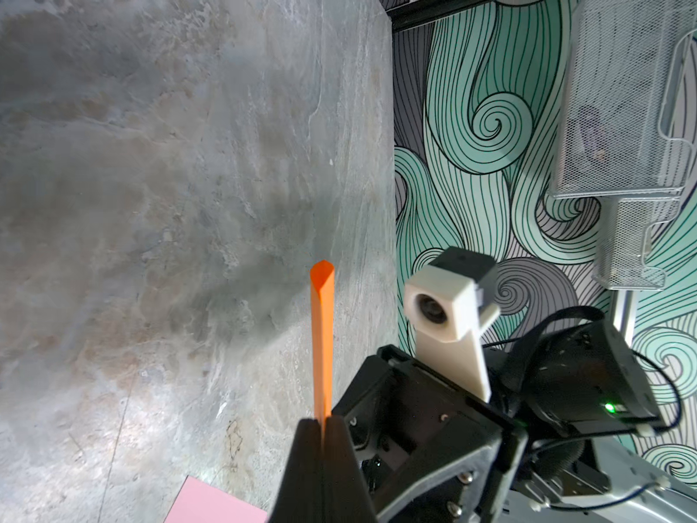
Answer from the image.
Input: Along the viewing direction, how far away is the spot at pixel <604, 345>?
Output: 20.4 centimetres from the camera.
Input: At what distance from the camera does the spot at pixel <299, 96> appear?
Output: Close to 29.1 centimetres.
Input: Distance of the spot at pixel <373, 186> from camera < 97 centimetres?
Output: yes
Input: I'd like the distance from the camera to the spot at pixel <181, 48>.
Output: Looks like 17.2 centimetres.
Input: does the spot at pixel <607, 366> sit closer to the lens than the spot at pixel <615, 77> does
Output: yes
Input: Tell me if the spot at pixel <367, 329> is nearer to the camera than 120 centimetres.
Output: yes
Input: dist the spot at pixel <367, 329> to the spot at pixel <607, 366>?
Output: I'd say 33.9 centimetres.
